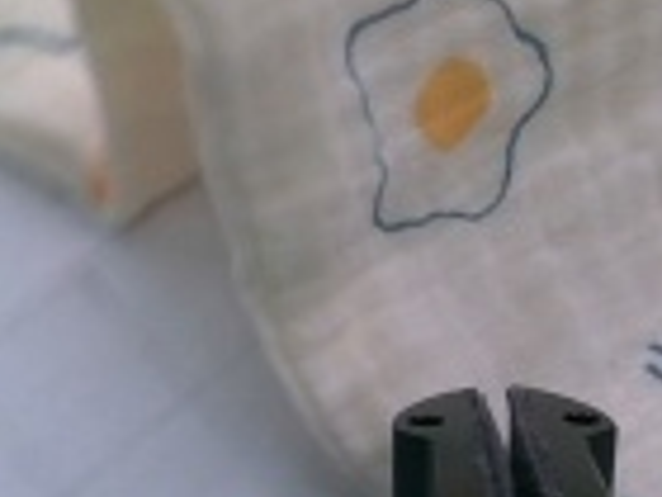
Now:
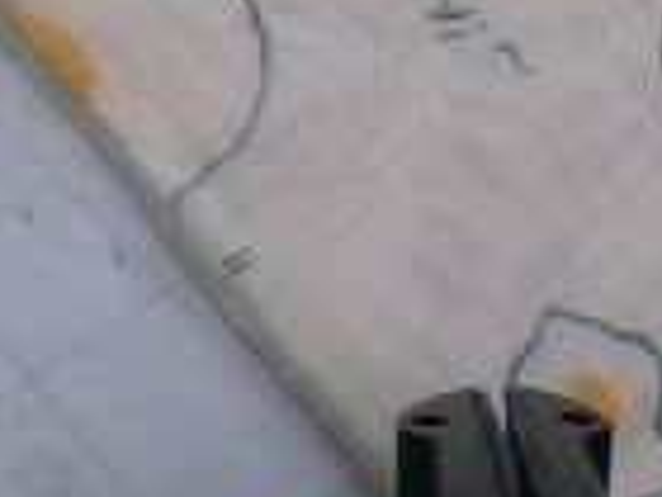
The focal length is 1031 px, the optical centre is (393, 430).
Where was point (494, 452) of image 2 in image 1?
on the gripper
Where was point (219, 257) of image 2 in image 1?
out of view
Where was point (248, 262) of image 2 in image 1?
out of view
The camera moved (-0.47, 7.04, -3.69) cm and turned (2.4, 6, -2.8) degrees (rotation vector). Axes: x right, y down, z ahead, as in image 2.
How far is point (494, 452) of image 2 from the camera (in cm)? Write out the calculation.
Same point in image 1: it moves with the camera, so can't triangulate
Estimated depth: about 9.3 cm
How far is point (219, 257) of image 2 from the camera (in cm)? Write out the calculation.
Same point in image 1: out of view, so can't triangulate
Estimated depth: about 13.6 cm
